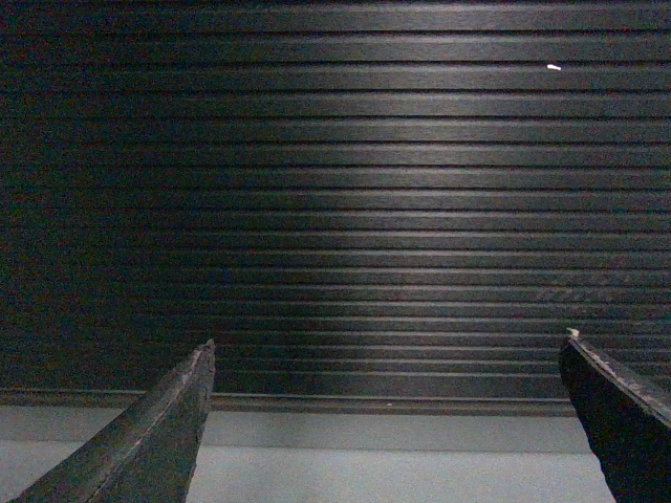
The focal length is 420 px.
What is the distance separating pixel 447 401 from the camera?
54.4 cm

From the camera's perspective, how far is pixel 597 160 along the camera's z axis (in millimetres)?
379

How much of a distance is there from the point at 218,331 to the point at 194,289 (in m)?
0.062

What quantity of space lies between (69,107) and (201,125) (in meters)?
0.116

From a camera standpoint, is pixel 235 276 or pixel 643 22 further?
pixel 235 276

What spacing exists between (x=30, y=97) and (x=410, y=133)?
1.092 ft

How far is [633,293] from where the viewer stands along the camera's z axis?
1.483ft

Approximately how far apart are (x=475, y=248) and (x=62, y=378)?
0.524 meters

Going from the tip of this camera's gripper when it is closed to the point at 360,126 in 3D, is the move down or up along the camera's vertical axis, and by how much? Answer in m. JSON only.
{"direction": "up", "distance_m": 0.141}

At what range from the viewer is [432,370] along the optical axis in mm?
517

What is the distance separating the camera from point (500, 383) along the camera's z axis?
52.4 cm

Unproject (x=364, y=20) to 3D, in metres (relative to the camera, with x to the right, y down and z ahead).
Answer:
(0.017, -0.191, 0.331)

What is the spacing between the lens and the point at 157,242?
432 mm

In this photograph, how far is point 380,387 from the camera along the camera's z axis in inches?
20.89

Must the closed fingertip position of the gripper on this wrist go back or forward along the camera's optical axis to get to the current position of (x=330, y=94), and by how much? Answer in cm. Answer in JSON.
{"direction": "forward", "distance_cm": 25.7}

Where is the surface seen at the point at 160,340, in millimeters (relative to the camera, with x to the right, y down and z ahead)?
(-216, 95, 498)

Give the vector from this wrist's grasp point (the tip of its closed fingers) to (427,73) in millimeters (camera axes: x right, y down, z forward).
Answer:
(61, -178, 247)

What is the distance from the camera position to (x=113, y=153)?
38.5cm

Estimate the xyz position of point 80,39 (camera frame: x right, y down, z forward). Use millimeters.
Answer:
(-215, -182, 343)

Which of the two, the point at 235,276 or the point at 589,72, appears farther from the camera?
the point at 235,276

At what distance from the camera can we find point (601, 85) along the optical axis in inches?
13.68

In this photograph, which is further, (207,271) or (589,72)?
(207,271)

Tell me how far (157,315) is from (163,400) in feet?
1.445

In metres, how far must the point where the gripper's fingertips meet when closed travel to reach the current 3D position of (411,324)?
0.395

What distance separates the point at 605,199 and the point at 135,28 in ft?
1.451
